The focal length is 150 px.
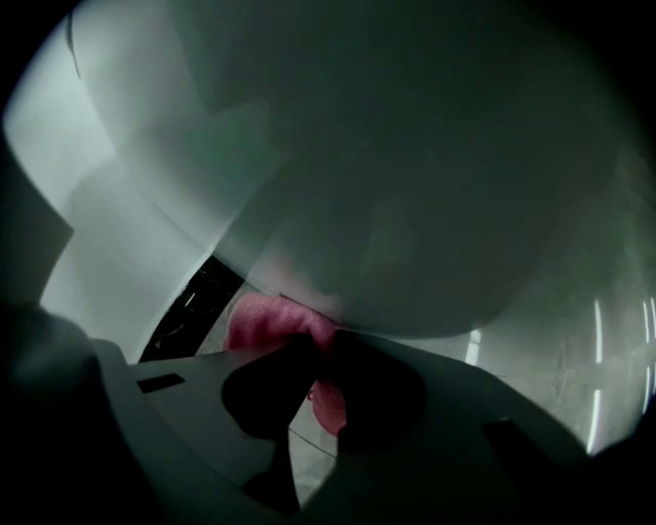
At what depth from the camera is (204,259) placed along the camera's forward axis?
0.876 ft

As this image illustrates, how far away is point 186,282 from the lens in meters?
0.237

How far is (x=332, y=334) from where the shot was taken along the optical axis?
0.099 m
